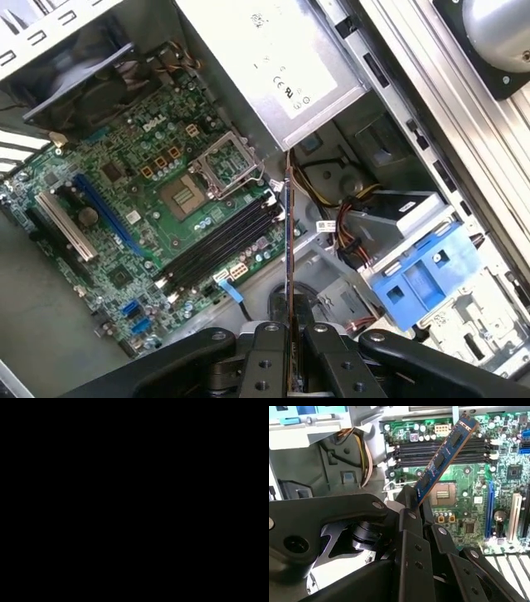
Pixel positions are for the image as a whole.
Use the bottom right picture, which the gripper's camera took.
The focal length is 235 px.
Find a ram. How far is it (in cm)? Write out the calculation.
Position in the image: (445, 461)
Endpoints: (416, 496), (471, 417)
Apparent size = √((471 − 416)² + (496 − 417)²) = 96 px
Real size ≈ 5.6 cm
Depth = focal length × real size ÷ apparent size = 235 × 5.6 ÷ 96 = 13.7 cm
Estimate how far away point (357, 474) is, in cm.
39.0
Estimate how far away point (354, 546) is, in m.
0.11
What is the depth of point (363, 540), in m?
0.11
